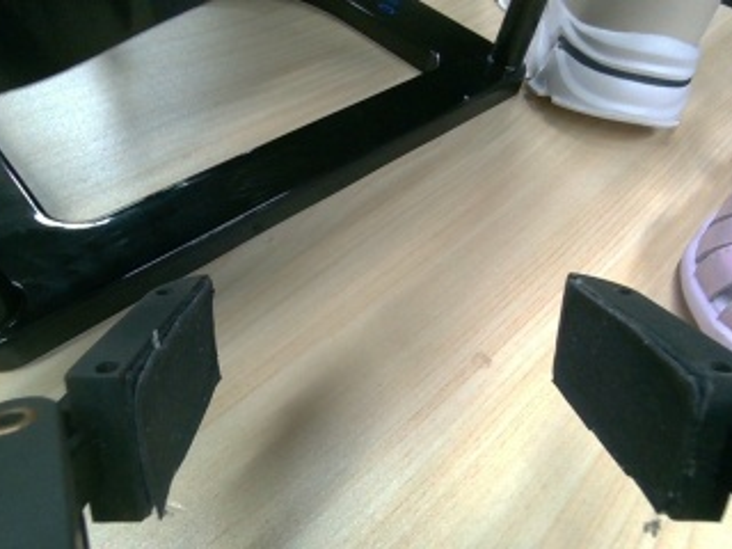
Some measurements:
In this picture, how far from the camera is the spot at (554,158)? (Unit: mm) Estimated at 234 millimetres.
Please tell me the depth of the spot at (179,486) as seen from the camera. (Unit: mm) 126 millimetres.
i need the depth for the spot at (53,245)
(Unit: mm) Somewhere near 147 millimetres.
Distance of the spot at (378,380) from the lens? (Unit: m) 0.153 metres, roughly.
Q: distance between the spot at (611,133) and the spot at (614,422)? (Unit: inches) My estimate is 8.4 inches.
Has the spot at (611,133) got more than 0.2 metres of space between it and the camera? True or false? true
